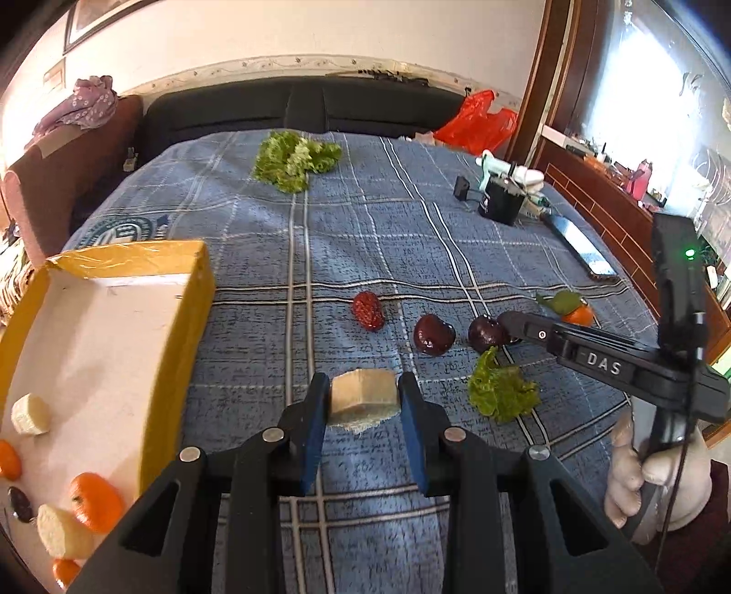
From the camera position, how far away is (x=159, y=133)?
0.952 m

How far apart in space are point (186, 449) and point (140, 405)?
0.396 feet

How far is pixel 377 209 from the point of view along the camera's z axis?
1.044 feet

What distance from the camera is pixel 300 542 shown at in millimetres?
107

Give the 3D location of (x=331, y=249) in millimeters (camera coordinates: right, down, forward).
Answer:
(-30, -52, 248)

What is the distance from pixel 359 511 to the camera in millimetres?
124

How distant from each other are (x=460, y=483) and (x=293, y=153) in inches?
17.74

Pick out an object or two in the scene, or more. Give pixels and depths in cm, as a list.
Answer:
- yellow box [178, 320]: 14.3 cm
- pale banana slice [362, 399]: 10.1 cm

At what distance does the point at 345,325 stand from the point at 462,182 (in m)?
0.290

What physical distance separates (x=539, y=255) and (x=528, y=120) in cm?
146.2

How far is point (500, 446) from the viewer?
15.6 cm

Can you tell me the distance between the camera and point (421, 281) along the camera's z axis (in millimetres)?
246

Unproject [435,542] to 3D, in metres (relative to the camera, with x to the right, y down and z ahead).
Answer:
(0.040, 0.132, 0.113)

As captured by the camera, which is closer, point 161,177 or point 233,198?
point 233,198

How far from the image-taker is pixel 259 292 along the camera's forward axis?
21.5 cm

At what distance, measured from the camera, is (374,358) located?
0.190m

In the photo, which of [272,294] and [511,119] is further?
[511,119]

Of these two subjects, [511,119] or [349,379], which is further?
[511,119]
